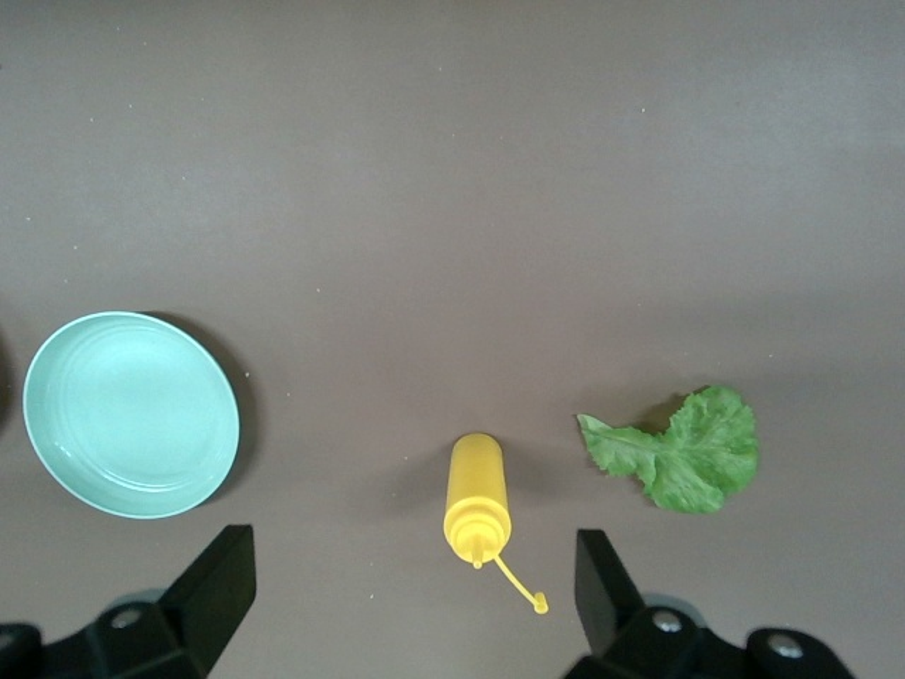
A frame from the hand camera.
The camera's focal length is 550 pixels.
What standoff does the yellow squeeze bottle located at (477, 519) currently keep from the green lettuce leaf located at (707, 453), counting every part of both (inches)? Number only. 2.9
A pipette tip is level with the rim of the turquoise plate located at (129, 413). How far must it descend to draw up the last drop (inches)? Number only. 0.7
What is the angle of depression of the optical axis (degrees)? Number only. 78
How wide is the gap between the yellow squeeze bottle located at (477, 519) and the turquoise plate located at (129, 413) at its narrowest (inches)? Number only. 7.7
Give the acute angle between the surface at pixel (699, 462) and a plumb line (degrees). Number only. 83
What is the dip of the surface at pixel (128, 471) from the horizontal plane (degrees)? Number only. 4
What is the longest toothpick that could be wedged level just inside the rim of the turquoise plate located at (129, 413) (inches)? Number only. 7.4
